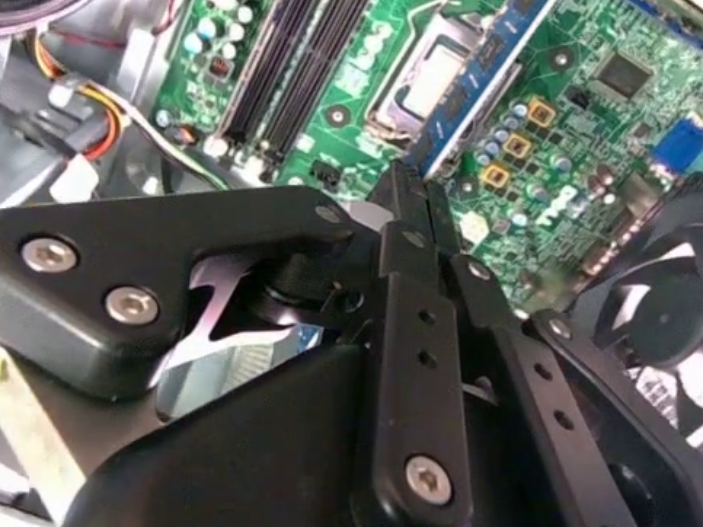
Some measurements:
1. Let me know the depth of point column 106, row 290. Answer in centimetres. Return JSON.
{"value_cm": 7.6}
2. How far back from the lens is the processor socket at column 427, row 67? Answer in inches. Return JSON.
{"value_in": 10.0}
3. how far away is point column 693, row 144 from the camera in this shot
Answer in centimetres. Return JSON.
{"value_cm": 26.3}
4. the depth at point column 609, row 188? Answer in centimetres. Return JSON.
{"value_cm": 28.6}
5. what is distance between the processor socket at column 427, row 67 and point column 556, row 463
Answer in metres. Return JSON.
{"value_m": 0.212}
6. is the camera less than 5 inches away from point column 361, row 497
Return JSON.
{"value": true}
